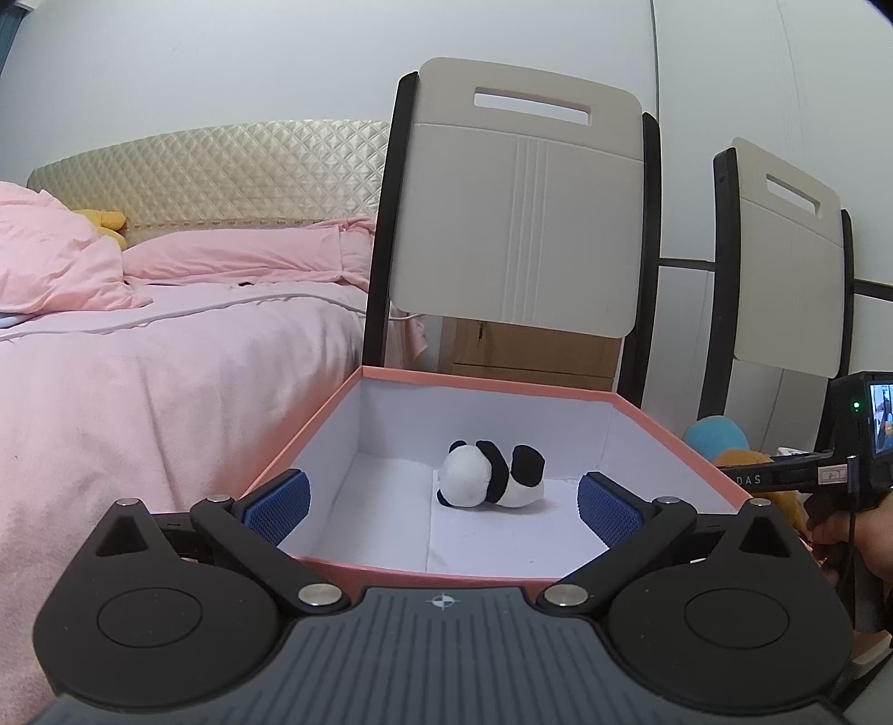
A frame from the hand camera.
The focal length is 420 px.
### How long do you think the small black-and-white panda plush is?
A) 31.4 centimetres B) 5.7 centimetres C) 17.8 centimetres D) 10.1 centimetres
D

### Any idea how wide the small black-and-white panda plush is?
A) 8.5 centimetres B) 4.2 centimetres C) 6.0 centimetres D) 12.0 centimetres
C

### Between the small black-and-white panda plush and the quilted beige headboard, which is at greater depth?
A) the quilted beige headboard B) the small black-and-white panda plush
A

